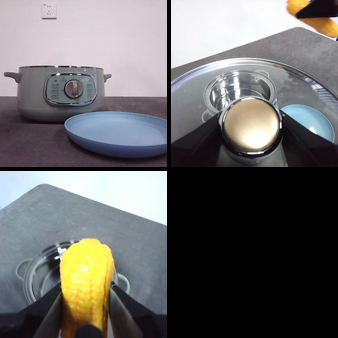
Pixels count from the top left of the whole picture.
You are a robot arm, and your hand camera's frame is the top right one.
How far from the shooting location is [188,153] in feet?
0.230

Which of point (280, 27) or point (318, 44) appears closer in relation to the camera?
point (318, 44)

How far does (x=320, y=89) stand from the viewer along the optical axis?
188mm

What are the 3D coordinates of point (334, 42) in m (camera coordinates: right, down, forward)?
(0.507, -0.261, 1.019)

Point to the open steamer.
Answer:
(239, 88)

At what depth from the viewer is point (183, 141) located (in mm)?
83

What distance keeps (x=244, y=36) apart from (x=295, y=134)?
3.219 ft

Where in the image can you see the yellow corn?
(319, 24)

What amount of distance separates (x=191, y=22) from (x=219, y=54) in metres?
0.238

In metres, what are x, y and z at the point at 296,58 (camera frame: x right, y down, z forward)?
(0.235, -0.139, 0.892)

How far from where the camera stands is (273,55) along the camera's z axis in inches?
36.38

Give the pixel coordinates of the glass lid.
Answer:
(182, 104)

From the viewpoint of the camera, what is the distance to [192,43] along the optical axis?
843 mm

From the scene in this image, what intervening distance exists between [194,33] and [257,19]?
0.397m

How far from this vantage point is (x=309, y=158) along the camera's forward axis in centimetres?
7.6

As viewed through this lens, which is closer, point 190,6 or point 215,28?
point 190,6

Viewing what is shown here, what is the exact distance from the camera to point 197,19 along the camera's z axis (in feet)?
2.583

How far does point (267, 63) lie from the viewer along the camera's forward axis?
0.673 ft

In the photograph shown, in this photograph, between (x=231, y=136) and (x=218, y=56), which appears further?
(x=218, y=56)

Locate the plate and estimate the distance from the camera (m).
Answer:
[311, 120], 0.570 m
